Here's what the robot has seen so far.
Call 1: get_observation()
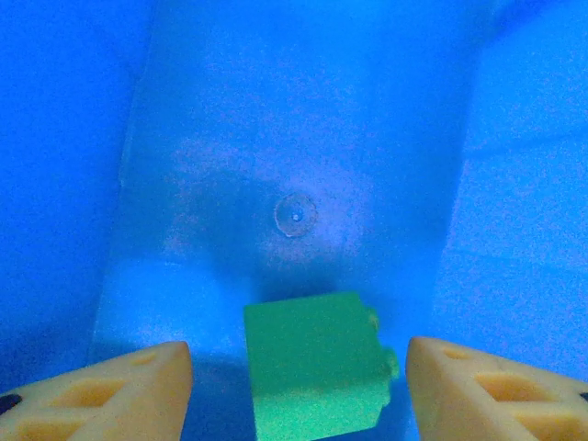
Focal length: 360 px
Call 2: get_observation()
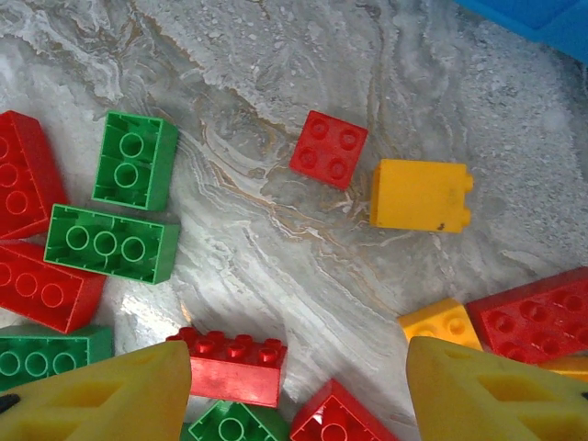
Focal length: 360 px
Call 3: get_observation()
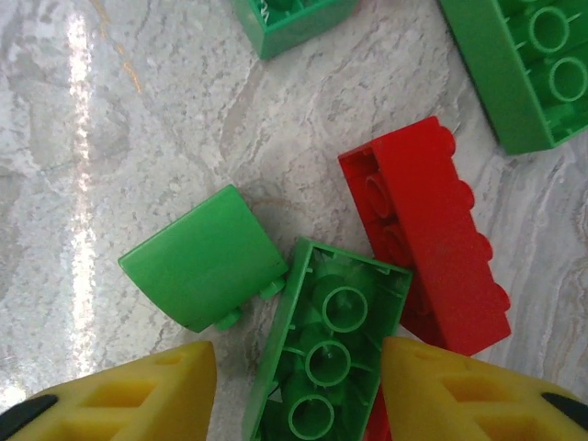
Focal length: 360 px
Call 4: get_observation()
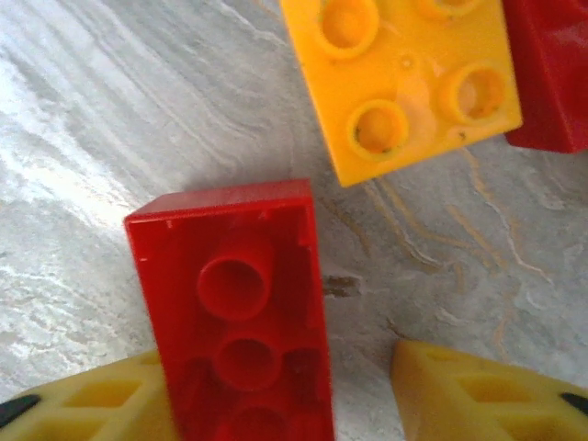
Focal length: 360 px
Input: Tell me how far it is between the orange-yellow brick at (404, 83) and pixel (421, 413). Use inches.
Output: 2.5 in
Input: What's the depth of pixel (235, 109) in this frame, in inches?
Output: 3.0 in
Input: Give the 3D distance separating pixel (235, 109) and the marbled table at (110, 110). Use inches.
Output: 1.1 in
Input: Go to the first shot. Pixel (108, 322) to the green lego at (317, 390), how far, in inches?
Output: 3.1 in
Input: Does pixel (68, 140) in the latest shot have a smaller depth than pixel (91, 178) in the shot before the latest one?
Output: yes
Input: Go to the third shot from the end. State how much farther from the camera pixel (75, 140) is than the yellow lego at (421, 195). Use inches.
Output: 2.0 in
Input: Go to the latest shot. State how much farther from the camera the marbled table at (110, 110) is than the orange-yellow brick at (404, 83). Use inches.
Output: 0.8 in
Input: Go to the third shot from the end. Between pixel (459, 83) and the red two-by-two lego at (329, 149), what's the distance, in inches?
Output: 3.2 in
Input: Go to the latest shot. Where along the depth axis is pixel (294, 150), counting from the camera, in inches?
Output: 3.1 in
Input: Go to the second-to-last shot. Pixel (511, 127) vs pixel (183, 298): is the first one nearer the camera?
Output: no
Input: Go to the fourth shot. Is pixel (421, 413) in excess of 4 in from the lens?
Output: no
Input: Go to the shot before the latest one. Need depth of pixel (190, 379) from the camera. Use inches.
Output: 2.9 in
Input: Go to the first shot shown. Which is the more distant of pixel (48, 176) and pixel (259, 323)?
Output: pixel (259, 323)
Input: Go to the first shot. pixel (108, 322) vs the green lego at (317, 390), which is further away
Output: pixel (108, 322)
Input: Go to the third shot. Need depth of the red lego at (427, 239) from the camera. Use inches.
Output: 3.7 in
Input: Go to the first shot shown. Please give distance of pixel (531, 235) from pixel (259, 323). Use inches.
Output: 3.4 in
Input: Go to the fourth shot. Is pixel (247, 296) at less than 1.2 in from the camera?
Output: no
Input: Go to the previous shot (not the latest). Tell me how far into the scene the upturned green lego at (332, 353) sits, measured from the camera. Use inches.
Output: 4.1 in
